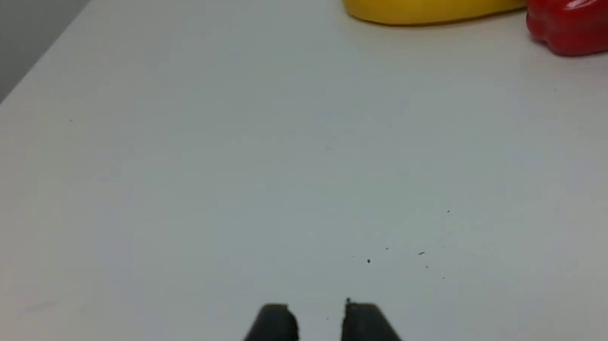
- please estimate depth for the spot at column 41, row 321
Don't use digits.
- thirty centimetres
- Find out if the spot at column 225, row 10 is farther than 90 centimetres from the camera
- no
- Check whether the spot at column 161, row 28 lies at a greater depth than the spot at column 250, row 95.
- yes
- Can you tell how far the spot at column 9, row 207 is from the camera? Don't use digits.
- thirty-six centimetres
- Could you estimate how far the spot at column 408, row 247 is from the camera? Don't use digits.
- thirty-two centimetres
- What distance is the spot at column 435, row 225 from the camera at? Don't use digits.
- thirty-three centimetres
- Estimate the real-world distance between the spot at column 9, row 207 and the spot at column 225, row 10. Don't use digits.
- twenty-five centimetres
